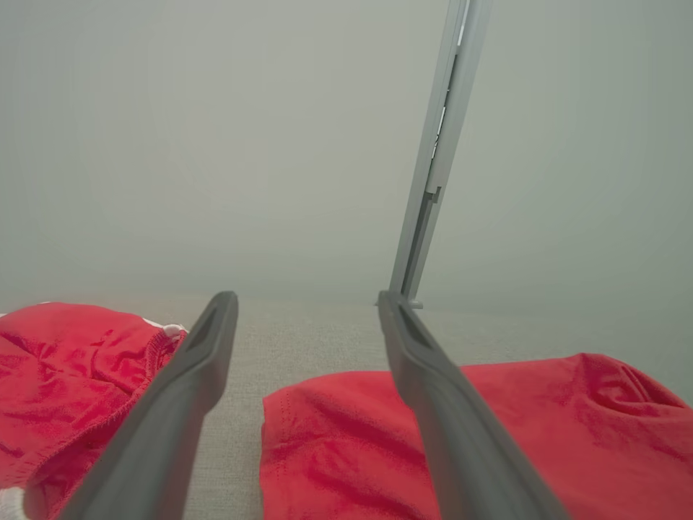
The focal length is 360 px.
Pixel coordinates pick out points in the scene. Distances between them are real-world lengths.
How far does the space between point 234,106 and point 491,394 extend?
0.581 m

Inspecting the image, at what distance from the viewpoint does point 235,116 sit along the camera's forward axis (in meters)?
0.612

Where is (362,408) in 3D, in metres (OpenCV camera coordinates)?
(0.010, 0.099, 0.242)

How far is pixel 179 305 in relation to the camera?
0.429m

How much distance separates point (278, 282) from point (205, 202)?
0.224 m

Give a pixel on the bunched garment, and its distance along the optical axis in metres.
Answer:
[32,382], 0.242 metres

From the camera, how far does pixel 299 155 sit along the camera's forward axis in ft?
2.160

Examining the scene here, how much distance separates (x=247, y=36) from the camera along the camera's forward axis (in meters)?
0.564

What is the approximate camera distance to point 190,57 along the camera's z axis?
22.13 inches

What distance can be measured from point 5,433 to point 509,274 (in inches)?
33.98

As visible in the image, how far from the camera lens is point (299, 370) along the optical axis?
34.0cm

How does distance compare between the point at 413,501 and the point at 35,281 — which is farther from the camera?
the point at 35,281

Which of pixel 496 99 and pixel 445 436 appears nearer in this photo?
pixel 445 436

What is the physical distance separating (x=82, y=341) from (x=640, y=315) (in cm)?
114.6

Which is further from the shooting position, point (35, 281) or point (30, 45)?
point (35, 281)

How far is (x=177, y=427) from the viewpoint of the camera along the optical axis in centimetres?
6.3

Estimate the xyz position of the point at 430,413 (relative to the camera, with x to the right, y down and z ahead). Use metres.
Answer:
(0.016, 0.030, 0.073)

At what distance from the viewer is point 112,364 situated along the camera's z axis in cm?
28.9
